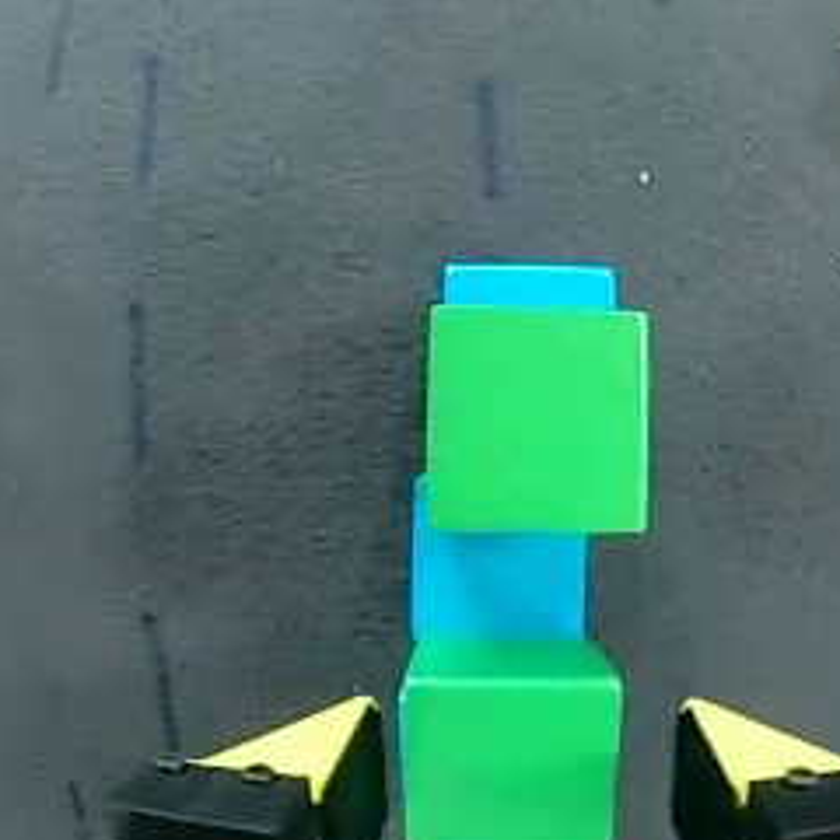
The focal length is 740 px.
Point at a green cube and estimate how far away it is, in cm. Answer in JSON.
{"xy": [537, 407], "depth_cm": 9.8}
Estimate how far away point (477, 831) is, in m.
0.096
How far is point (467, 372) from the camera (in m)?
0.098
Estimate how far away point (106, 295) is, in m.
0.151
